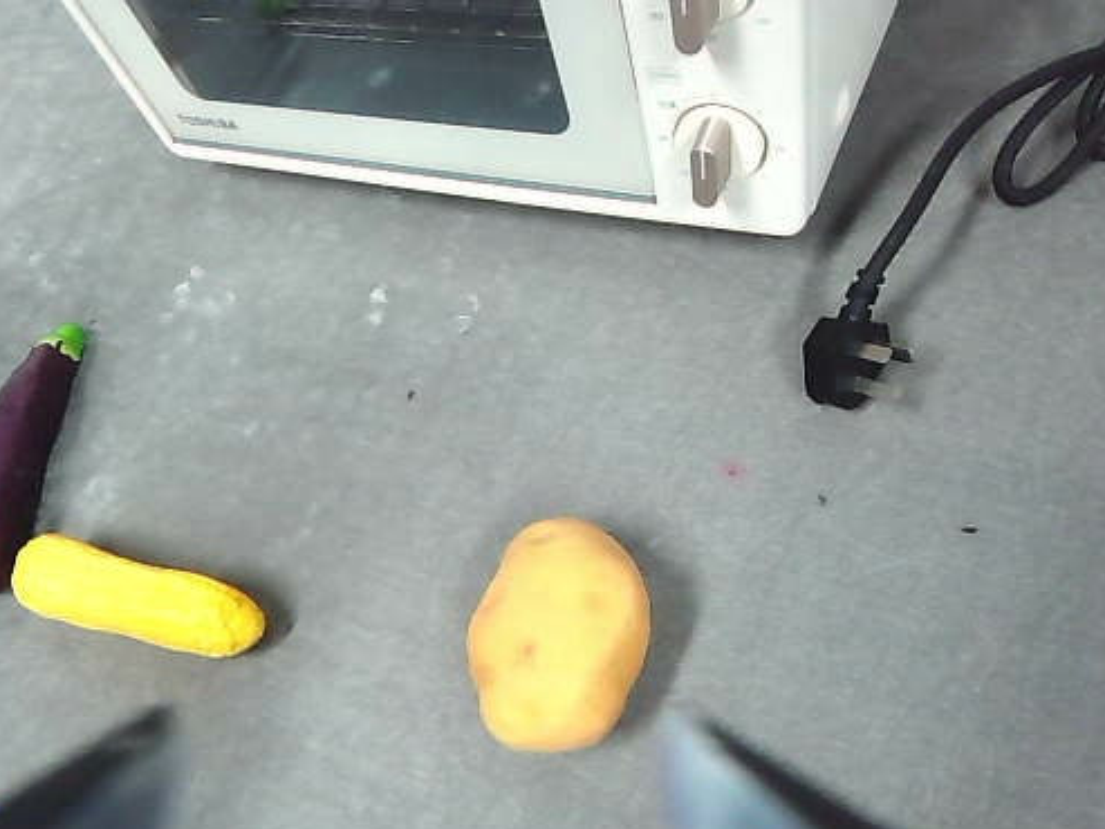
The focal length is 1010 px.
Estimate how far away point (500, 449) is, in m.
0.468
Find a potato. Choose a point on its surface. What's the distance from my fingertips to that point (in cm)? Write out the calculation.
Where the fingertips would meet: pixel (423, 729), depth ≈ 13.4 cm
Potato: pixel (556, 639), depth ≈ 35.9 cm
Forward = object depth - fingertip depth = 35.9 - 13.4 = 22.5 cm
Right of the fingertips ≈ 4.7 cm
Down from the fingertips ≈ 1.2 cm
Total distance = sqrt(forward^2 + right^2 + down^2) = sqrt(22.5^2 + 4.7^2 + 1.2^2) = 23.0 cm
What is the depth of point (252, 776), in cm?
43.7
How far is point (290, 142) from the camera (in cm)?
53.8
